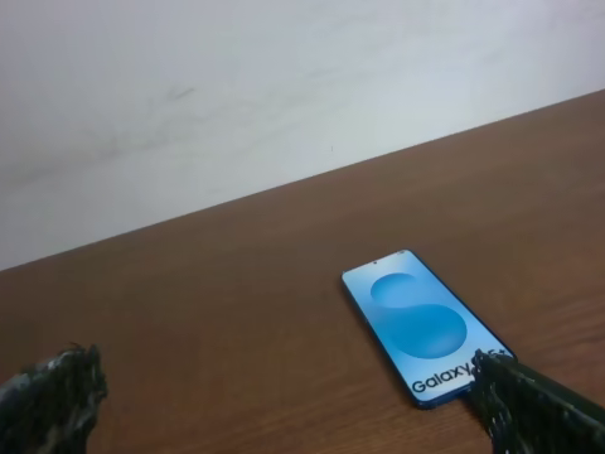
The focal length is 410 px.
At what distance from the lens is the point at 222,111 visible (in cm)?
56.4

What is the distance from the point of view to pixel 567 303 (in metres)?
0.310

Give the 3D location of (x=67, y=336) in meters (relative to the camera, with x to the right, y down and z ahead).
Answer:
(-0.251, 0.116, 0.430)

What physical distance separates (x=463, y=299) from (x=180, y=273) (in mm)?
314

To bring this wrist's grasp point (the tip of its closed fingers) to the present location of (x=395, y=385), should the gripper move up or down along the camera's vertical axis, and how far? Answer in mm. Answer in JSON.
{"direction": "down", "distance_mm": 76}

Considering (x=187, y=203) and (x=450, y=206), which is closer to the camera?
(x=450, y=206)

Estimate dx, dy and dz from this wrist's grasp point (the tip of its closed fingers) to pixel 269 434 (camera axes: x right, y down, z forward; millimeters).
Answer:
(-20, 107, 181)

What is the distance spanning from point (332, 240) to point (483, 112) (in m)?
0.354

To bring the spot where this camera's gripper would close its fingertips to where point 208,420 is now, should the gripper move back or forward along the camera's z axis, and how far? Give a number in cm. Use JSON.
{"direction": "forward", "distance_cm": 20.2}

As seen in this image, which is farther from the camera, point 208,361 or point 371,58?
point 371,58

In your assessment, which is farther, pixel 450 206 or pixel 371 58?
pixel 371 58

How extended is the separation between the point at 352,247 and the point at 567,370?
22.6 centimetres

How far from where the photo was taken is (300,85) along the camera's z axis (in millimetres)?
566

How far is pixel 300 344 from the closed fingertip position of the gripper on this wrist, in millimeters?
252

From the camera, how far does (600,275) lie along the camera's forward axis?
1.066 ft

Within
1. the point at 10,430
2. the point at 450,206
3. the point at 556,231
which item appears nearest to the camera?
the point at 10,430

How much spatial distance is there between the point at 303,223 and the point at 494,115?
1.202ft

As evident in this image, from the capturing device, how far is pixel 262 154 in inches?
23.70

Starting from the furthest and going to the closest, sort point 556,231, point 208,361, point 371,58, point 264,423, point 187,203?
point 187,203, point 371,58, point 556,231, point 208,361, point 264,423

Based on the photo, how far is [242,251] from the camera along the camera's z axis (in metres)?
0.492

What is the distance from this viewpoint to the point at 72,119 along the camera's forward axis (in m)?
0.534

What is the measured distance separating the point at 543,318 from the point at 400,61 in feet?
1.337

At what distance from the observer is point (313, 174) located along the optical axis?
2.072 ft

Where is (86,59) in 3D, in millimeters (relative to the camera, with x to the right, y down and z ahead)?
(-271, -209, 504)

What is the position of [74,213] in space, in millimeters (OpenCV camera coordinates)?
(-334, -19, 593)

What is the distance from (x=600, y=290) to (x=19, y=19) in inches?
25.68

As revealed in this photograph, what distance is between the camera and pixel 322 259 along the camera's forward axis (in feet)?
1.439
